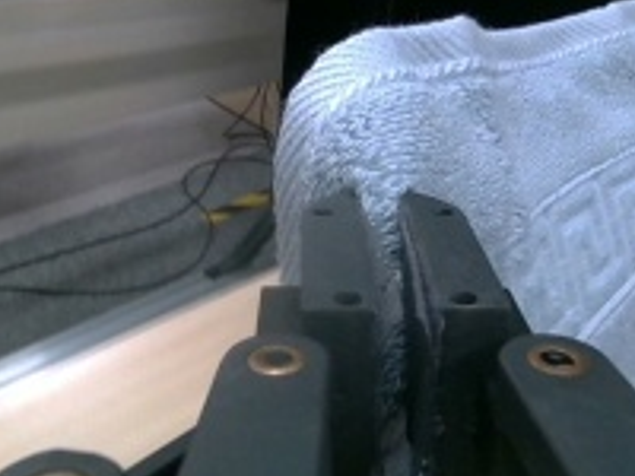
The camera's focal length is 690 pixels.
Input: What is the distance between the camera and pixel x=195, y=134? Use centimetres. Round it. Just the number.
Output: 218
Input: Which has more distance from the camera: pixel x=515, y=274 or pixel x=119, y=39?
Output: pixel x=119, y=39
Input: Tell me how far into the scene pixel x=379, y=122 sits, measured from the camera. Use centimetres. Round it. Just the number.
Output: 14
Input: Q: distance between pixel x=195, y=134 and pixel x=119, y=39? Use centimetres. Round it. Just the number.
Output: 62
